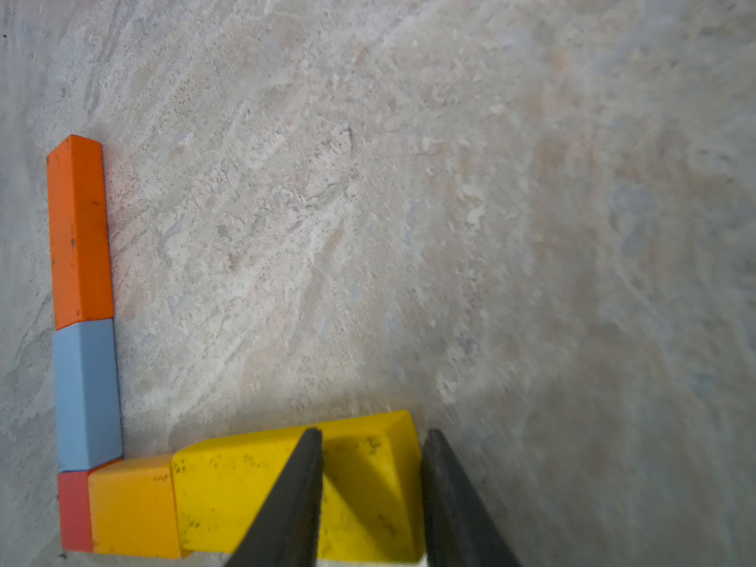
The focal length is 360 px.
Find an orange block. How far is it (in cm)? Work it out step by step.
Position in the image: (80, 254)
Endpoints: (72, 135), (84, 320)
Apparent span = √((84 - 72)² + (320 - 135)²) = 185 px
Physical span ≈ 8.8 cm
Distance from the camera = focal length · physical span / apparent span = 360 · 8.8 / 185 = 17.1 cm
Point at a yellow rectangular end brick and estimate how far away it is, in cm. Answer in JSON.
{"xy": [131, 487], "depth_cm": 13.9}
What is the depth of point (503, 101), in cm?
9.5
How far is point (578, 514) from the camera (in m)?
0.081
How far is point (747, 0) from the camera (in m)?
0.073
